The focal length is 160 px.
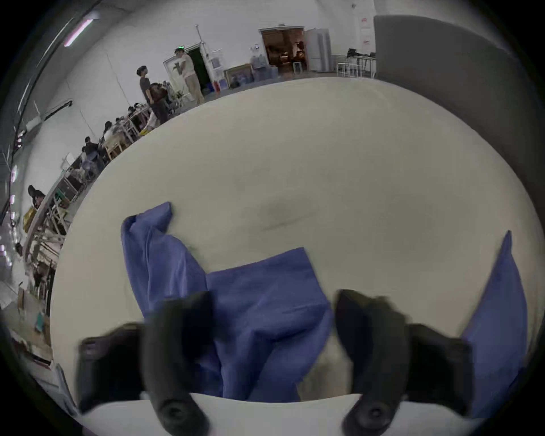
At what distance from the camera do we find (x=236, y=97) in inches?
23.79

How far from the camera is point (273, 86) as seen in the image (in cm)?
59.9

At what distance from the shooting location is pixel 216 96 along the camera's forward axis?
390.1 cm

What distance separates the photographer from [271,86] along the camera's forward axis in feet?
2.01

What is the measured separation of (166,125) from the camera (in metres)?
0.64

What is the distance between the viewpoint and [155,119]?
107.86 inches

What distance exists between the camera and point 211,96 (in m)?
4.13

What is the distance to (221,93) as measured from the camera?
4.08 m

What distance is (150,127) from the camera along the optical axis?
279.5 centimetres
